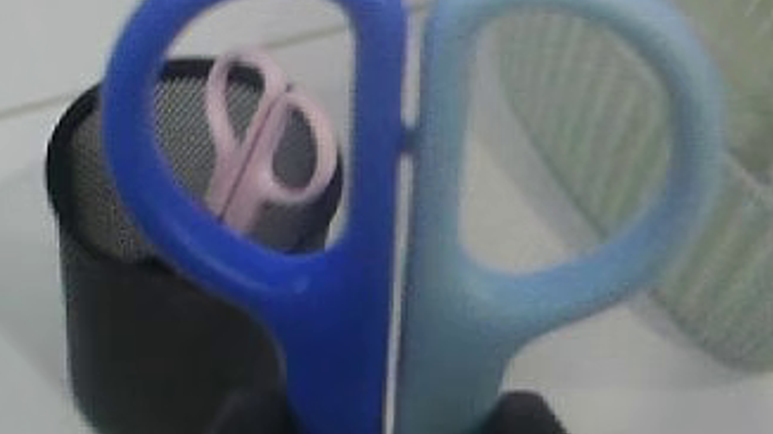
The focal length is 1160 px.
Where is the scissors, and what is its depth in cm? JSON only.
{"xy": [245, 181], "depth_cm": 33.5}
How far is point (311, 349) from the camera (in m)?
0.108
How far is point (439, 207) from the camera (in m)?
0.103
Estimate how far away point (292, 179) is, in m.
0.341
